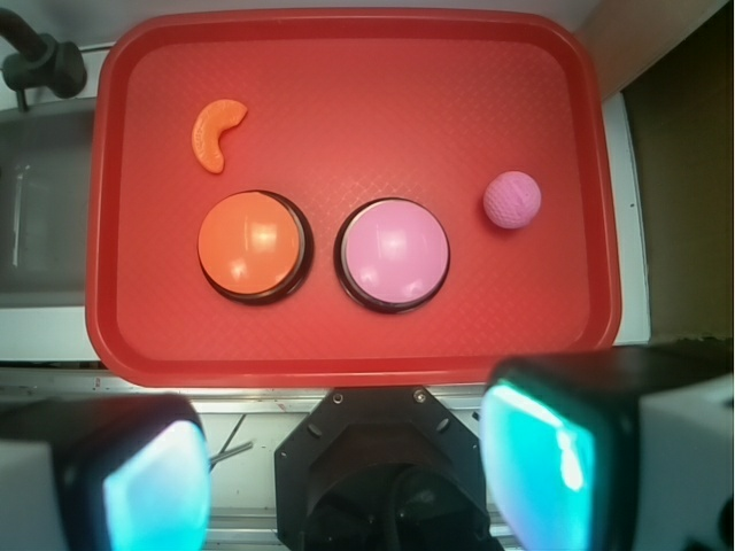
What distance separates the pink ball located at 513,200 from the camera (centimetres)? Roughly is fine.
about 26cm

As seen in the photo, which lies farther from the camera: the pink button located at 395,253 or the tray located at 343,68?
the tray

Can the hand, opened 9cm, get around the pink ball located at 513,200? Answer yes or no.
yes

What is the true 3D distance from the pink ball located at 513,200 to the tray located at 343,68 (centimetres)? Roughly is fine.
about 18cm

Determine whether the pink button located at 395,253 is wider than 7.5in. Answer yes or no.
no

